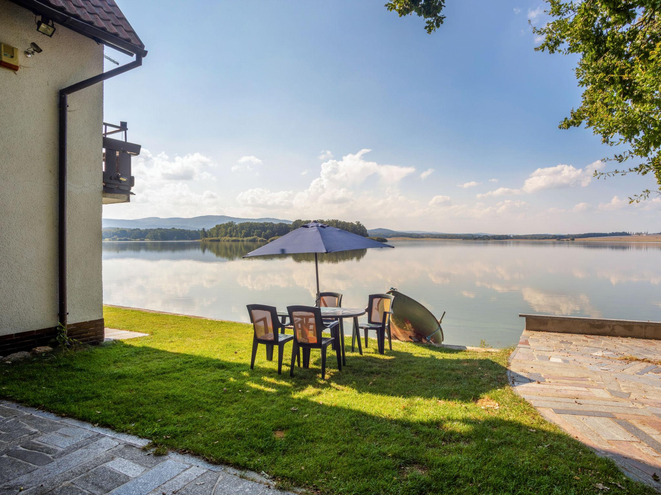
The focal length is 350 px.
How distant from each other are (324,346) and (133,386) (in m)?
2.24

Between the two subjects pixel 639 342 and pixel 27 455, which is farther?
pixel 639 342

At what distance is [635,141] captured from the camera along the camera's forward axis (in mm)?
6273

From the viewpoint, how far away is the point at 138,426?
2.94 m

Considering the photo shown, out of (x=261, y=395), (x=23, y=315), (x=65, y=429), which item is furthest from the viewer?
(x=23, y=315)

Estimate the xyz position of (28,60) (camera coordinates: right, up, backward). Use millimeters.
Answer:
(-4096, 2535, -4773)

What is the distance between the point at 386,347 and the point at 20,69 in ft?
23.2

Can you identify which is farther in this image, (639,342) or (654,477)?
(639,342)

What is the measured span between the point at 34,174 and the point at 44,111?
0.93 metres

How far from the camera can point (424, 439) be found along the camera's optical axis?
2898mm

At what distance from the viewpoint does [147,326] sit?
24.9 ft

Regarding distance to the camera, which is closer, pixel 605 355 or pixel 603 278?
pixel 605 355

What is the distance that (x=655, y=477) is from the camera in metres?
2.45

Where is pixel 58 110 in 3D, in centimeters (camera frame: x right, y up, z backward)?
(-395, 200, -512)

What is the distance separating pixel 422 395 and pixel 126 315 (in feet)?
26.4

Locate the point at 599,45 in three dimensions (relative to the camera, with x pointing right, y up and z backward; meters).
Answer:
(4.80, 3.62, -6.29)

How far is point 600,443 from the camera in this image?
2.93 m

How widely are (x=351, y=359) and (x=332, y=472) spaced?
3345 mm

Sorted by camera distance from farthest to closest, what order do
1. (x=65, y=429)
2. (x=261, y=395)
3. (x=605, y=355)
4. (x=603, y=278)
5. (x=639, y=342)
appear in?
(x=603, y=278)
(x=639, y=342)
(x=605, y=355)
(x=261, y=395)
(x=65, y=429)

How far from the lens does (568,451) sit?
275 centimetres

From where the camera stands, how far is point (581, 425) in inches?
129

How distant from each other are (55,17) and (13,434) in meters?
4.91

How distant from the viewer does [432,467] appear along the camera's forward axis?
2.48 metres
